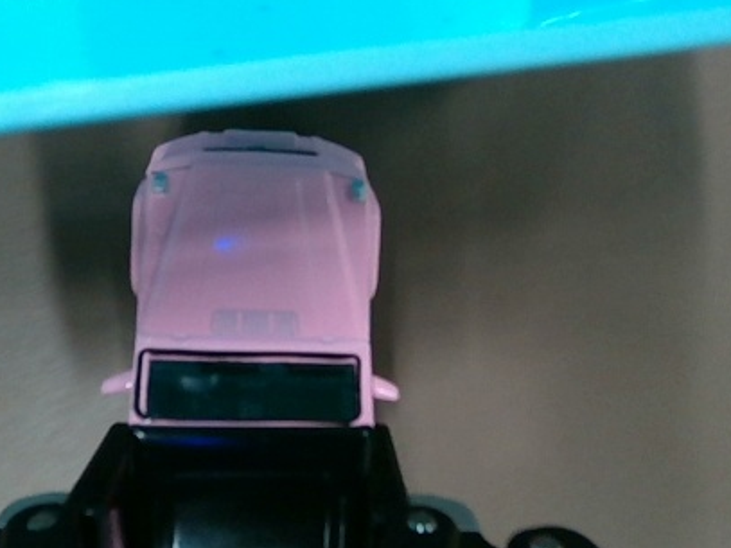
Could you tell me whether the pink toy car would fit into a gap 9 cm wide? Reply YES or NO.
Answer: YES
